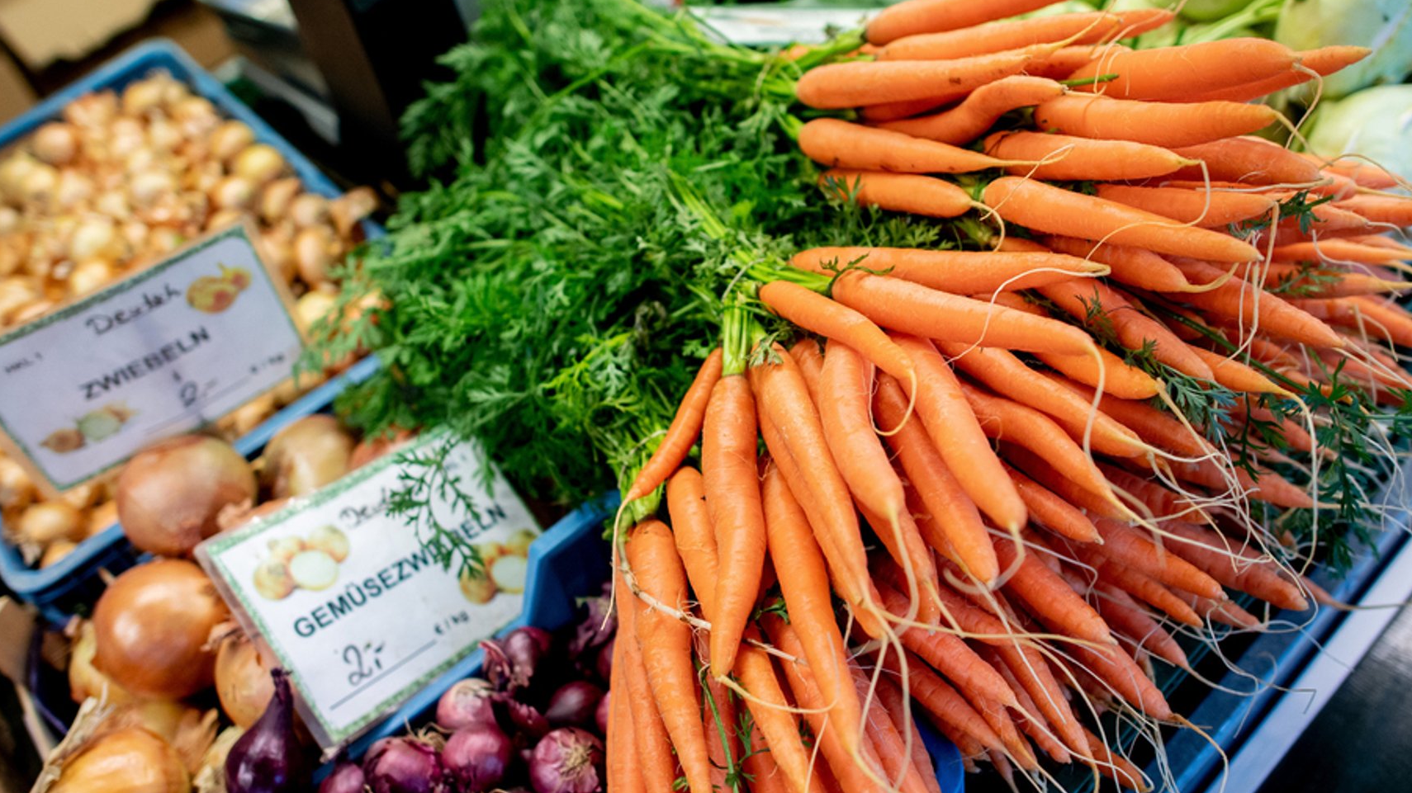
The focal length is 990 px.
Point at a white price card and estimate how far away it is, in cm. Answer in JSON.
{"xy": [133, 361], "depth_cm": 61.4}
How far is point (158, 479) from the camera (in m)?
0.596
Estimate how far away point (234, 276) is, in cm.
62.3
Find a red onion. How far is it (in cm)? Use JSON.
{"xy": [268, 765], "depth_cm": 49.4}
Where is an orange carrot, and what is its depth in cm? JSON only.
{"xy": [953, 267], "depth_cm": 46.5}
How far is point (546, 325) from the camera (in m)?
0.540
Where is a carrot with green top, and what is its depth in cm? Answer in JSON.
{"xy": [669, 651], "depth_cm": 43.1}
